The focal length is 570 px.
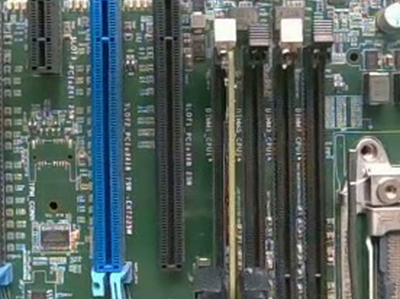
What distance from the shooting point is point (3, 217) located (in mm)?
195

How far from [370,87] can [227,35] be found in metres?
0.053

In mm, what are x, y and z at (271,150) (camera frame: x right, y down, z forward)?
(24, 0, 193)

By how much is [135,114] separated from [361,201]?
8.2 centimetres

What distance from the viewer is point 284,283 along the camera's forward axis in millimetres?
196

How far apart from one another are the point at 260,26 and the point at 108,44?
4.9 centimetres

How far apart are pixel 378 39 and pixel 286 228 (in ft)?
0.236

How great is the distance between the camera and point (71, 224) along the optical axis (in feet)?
0.643

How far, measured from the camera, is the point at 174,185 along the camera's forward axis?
191 millimetres

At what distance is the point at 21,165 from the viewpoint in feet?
0.637

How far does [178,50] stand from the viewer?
0.187m

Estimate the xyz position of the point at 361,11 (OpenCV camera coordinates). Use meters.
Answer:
(0.055, -0.048, 0.192)

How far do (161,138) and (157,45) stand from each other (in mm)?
31

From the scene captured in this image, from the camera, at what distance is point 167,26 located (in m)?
0.186

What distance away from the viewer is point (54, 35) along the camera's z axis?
185mm

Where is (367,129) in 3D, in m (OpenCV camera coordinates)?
(0.057, -0.007, 0.195)

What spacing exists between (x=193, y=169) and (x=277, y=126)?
3.2 centimetres

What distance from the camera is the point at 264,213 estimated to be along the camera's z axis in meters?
0.194
